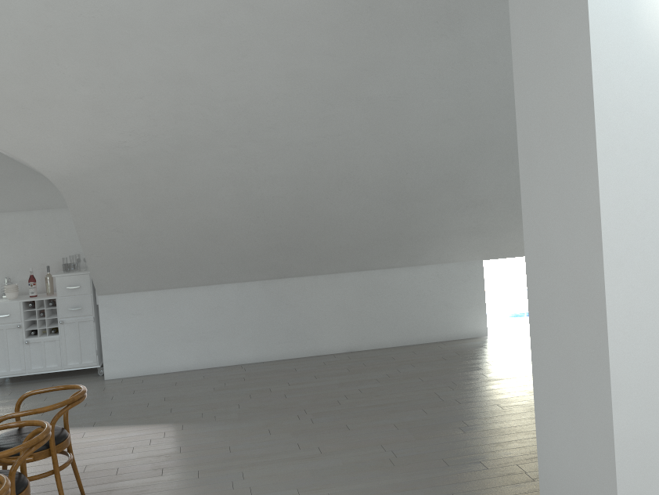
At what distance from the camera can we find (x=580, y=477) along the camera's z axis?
3248 mm

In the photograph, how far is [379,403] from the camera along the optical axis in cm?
598

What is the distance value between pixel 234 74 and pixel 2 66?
159 cm

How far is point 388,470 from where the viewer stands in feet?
15.0

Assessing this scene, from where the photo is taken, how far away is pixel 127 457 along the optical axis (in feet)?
16.8

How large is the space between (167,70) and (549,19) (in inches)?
113

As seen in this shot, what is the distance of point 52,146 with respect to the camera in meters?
5.42

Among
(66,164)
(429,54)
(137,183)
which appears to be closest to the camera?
(429,54)

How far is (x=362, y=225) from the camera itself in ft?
23.5

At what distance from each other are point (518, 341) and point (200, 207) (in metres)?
3.91

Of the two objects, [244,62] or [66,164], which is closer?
[244,62]

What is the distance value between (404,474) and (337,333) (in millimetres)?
3519

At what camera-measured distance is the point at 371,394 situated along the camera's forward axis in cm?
627

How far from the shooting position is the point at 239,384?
273 inches

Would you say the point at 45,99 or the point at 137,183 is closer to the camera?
the point at 45,99

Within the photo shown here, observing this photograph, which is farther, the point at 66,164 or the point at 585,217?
the point at 66,164

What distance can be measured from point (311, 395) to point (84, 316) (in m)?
2.89

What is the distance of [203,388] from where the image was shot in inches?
270

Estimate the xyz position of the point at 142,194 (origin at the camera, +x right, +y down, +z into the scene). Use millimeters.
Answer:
(-1653, -468, 6111)

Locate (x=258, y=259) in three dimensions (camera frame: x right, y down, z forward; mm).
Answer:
(-751, 127, 7359)

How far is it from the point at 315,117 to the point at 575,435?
332 centimetres

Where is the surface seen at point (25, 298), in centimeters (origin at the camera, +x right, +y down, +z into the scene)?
(-333, 56, 759)

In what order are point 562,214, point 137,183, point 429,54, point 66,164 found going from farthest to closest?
point 137,183 > point 66,164 > point 429,54 > point 562,214
